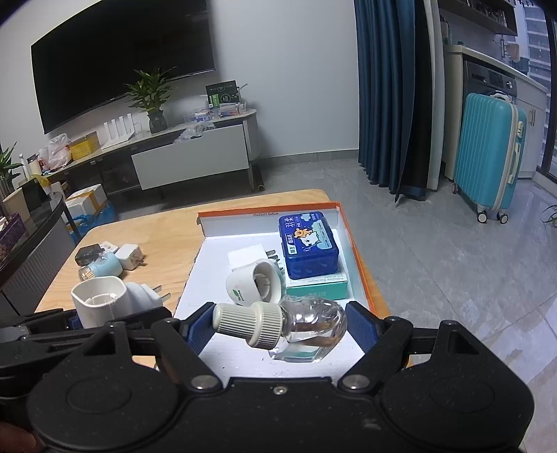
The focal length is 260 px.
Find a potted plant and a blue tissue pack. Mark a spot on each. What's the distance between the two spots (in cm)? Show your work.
Potted plant: at (148, 93), depth ≈ 106.7 cm
Blue tissue pack: at (310, 249), depth ≈ 26.3 cm
Difference across the image ≈ 108.7 cm
Depth difference = 106.7 − 26.3 = 80.4 cm
Straight-line distance = √(difference across the image² + depth difference²) = √(108.7² + 80.4²) = 135.2 cm
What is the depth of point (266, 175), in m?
1.56
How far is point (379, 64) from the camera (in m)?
0.96
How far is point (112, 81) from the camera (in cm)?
107.4
